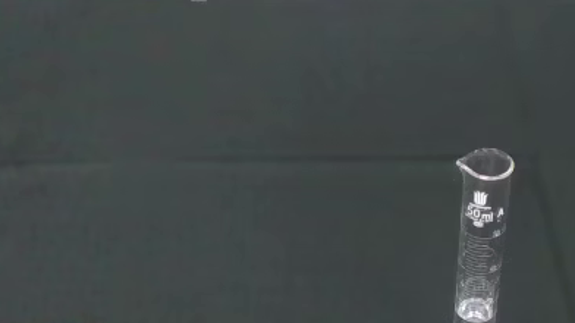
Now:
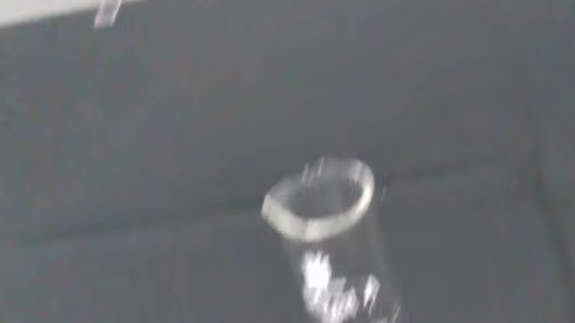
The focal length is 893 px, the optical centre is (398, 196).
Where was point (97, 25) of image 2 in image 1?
[193, 2]
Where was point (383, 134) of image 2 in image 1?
[427, 127]
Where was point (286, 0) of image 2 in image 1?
[349, 11]
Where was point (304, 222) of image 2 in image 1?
[478, 173]
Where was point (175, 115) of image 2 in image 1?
[268, 85]
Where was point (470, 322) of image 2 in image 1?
hidden
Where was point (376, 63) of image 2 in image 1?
[421, 74]
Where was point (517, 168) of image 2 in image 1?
[521, 167]
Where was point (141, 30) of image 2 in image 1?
[232, 12]
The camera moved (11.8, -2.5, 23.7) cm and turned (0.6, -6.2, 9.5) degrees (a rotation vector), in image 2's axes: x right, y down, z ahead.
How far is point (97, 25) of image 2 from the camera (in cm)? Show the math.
In image 1: (193, 2)
Lens distortion: small
Corrected for the turn = (193, 2) rotated by (-0.6, 6.2, -9.5) degrees = (265, 43)
Parallax in x = 265 - 97 = 168 px
Pixels from centre = 265 - 398 = -133 px
Depth = (focal length * move right - pixels from centre * move ahead) / parallax = (893 * 11.8 - (-133) * 23.7) / 168 = (10537.4 - (-3152.1)) / 168 = 13689.5 / 168 = 81.5 cm
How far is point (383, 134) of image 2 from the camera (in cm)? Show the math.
In image 1: (427, 127)
Lens distortion: small
Corrected for the turn = (427, 127) rotated by (-0.6, 6.2, -9.5) degrees = (513, 124)
Parallax in x = 513 - 383 = 130 px
Pixels from centre = 513 - 398 = 115 px
Depth = (focal length * move right - pixels from centre * move ahead) / parallax = (893 * 11.8 - 115 * 23.7) / 130 = (10537.4 - 2725.5) / 130 = 7811.9 / 130 = 60.1 cm
